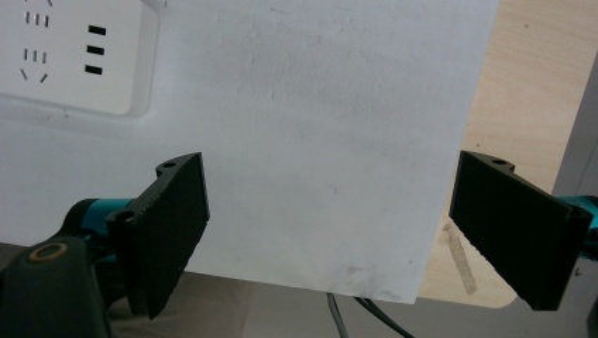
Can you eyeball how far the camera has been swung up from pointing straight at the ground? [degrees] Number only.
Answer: 9
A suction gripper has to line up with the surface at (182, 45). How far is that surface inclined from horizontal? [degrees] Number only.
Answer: 0
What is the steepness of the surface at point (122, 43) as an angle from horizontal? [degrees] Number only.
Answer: 0
